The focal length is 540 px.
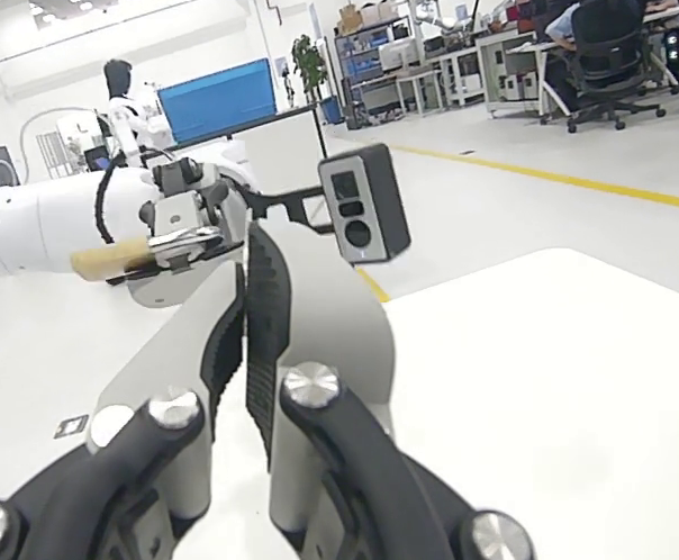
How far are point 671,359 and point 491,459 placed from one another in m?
0.177

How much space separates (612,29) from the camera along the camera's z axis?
14.396 feet

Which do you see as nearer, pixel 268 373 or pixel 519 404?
pixel 268 373

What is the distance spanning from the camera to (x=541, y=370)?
0.520 meters

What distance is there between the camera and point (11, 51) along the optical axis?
607.5cm

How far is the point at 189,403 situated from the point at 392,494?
0.123 feet

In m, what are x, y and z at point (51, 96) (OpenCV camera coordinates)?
(-3.621, -2.398, 6.206)

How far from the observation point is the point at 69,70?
20.318 ft

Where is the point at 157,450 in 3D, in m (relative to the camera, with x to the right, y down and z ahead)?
(-0.030, 0.029, 0.089)

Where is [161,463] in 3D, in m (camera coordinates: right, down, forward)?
(-0.029, 0.031, 0.089)

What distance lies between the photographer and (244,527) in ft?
1.379

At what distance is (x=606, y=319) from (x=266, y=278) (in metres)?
0.511

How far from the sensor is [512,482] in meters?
0.410

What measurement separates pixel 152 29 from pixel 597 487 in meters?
7.334

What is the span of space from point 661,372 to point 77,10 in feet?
24.749

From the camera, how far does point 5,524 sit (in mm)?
73

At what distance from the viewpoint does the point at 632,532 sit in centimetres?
35.5

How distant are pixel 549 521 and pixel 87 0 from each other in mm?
7618

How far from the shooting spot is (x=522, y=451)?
43.6 cm
